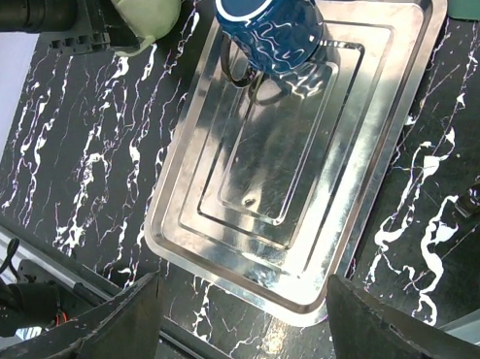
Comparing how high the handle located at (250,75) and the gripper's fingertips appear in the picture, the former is higher.
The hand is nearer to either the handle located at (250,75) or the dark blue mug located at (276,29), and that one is the dark blue mug.
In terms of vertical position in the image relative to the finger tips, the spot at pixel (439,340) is further down.
